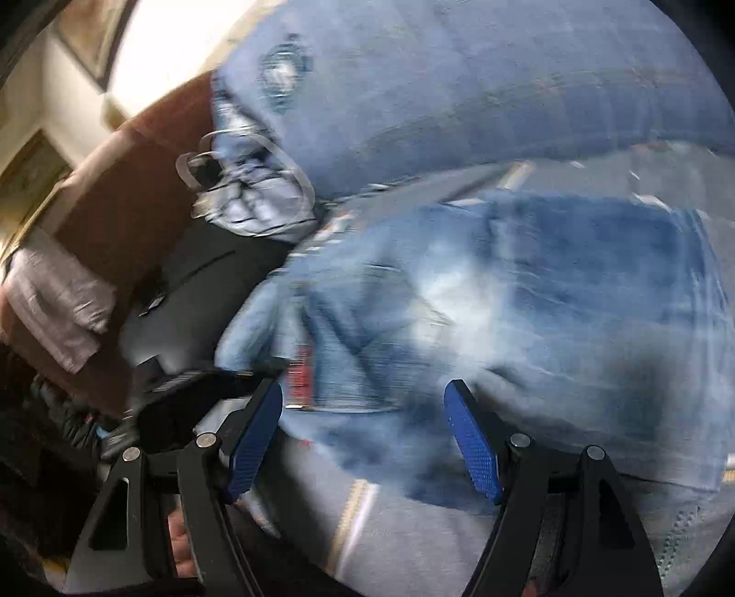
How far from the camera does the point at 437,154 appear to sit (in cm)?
35.6

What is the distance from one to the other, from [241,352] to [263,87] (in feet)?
1.63

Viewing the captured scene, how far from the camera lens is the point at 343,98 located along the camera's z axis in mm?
353

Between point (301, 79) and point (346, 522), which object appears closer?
point (346, 522)

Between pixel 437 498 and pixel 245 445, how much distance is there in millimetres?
123

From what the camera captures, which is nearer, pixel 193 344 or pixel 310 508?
pixel 310 508

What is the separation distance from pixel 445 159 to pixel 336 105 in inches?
7.65

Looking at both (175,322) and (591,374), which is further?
(175,322)

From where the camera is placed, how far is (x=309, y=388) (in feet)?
0.62

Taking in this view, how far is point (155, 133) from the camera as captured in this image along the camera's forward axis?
0.47 metres

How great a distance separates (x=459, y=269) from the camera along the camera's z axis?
0.598 ft

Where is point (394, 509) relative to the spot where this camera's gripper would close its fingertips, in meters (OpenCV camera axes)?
(0.022, 0.103, 0.029)

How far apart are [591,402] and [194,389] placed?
0.25 metres

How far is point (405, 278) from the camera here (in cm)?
20.3

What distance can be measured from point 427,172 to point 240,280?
336mm

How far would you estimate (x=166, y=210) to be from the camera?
1.715 ft

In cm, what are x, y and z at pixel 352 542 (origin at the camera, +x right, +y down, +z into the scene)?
(-0.7, 17.8, 16.0)

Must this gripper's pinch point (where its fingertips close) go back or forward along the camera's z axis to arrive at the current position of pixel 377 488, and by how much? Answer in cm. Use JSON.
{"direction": "forward", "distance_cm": 4.4}

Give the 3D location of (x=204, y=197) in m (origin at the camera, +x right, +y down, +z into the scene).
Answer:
(-0.337, -0.237, 0.508)

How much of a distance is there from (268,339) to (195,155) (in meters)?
0.52

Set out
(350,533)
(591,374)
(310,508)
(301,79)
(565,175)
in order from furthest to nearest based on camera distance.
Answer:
1. (301,79)
2. (565,175)
3. (310,508)
4. (350,533)
5. (591,374)

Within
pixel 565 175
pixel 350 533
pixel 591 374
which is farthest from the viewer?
pixel 565 175

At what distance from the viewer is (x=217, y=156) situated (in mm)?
481

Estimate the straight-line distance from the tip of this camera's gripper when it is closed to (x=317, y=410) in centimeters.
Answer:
7.1

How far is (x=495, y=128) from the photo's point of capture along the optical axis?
285mm

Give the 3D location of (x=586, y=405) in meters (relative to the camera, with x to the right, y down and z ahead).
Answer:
(0.126, 0.055, 0.114)

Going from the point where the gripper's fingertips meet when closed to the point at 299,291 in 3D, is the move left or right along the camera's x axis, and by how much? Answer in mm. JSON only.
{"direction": "left", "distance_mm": 54}
